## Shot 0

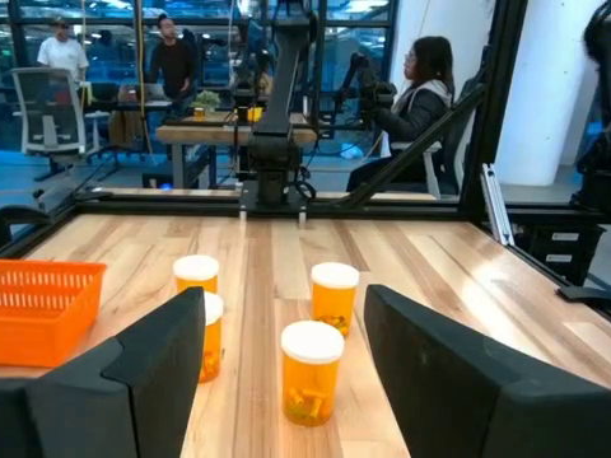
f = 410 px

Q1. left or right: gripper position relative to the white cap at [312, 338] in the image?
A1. Left.

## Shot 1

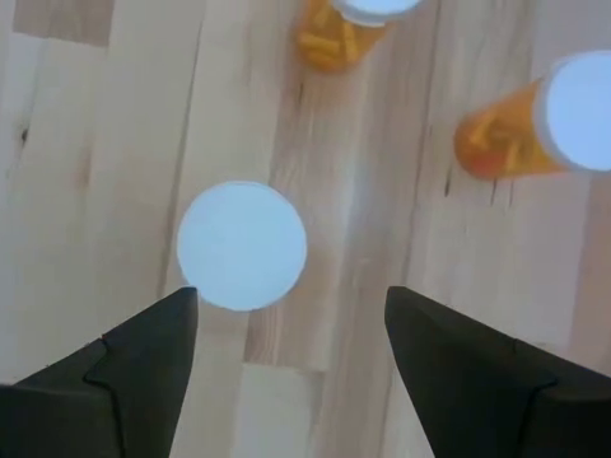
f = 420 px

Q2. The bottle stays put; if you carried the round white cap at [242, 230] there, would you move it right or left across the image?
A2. Right.

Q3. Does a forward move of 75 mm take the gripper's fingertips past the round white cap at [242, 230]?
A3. Yep.

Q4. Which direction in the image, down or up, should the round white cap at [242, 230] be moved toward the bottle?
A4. Up.

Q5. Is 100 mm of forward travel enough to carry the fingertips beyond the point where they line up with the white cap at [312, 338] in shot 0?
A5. Nope.

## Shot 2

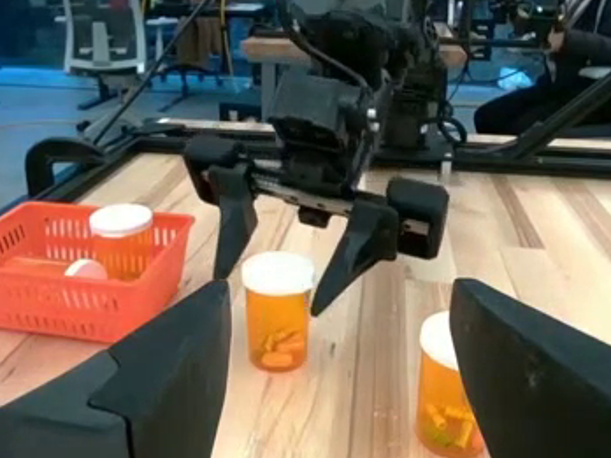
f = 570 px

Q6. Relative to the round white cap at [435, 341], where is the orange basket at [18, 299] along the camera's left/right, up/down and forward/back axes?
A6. Left: 255 mm / up: 7 mm / forward: 90 mm.

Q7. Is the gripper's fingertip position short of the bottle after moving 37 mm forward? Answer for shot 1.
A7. Yep.

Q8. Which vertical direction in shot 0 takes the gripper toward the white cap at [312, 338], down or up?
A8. Down.

